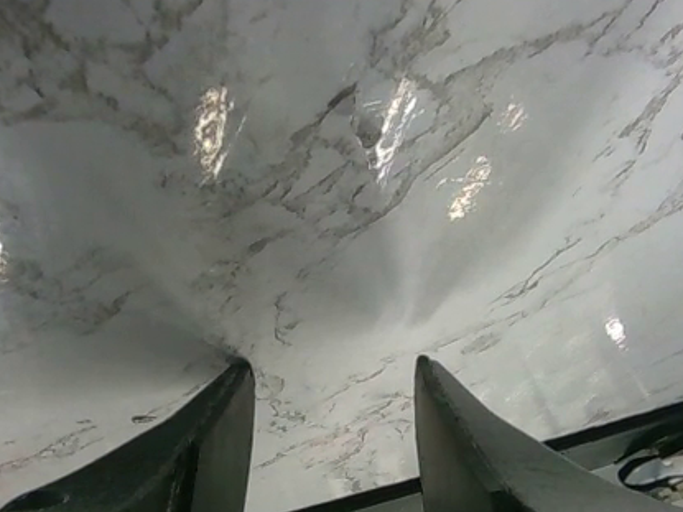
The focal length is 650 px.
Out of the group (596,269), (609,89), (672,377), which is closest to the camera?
(609,89)

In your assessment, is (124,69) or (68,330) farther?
(68,330)

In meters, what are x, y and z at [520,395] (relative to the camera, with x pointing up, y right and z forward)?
(-0.056, 0.071, 0.254)

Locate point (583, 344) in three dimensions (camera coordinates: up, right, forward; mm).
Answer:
(-31, 84, 221)

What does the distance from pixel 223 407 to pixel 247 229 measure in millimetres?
32

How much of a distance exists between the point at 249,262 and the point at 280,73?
0.134ft

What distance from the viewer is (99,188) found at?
8.6 cm

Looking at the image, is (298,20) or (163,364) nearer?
(298,20)

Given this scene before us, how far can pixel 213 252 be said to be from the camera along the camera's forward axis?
0.348 ft

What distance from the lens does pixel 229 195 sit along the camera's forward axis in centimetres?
9.5

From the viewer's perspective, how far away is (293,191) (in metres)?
0.099

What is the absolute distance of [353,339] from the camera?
0.506ft

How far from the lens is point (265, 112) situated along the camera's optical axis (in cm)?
8.4

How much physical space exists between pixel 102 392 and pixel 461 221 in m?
0.083

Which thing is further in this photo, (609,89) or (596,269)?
(596,269)

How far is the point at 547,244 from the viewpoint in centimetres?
14.4

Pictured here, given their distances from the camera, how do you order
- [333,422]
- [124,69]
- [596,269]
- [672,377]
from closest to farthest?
[124,69], [596,269], [333,422], [672,377]

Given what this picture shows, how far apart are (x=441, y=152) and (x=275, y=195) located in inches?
1.07

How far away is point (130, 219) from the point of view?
0.304 feet

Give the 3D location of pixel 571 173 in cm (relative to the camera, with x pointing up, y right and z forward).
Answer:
(1.5, 4.3, 12.1)

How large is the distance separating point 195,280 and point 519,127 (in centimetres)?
5.9

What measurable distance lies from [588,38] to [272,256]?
5.9cm

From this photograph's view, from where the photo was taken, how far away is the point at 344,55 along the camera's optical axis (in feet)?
0.263
